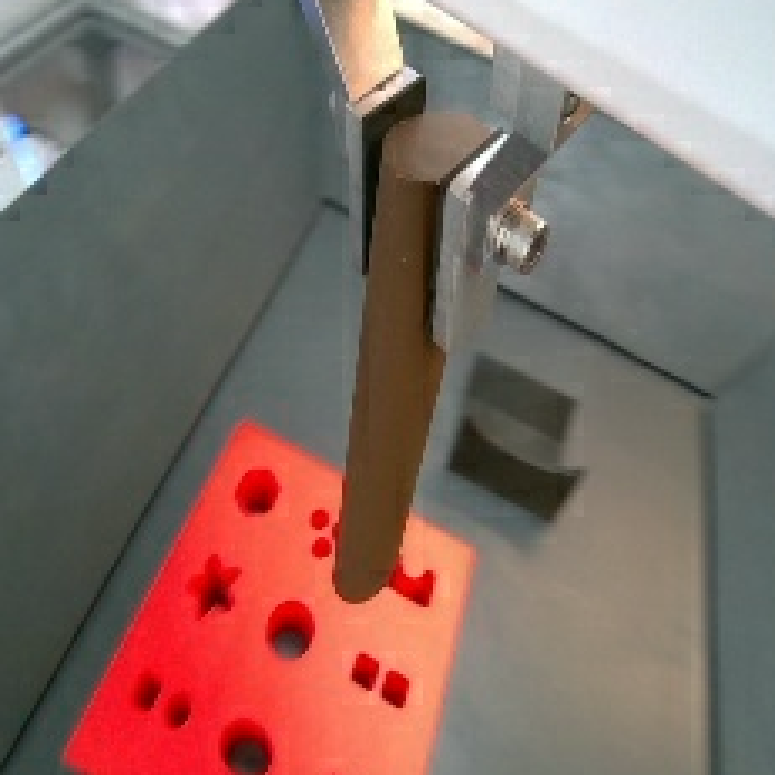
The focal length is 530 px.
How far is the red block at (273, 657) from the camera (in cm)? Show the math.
Physical size ≈ 22.6 cm
Opposite edges: (152, 593), (430, 741)
Size in the image = √((430 - 152)² + (741 - 593)²) = 315 px
Depth = focal length · physical size / size in the image = 530 · 22.6 / 315 = 38.0 cm
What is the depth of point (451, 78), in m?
0.69
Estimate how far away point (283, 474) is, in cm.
46.6
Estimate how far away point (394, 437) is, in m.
0.17
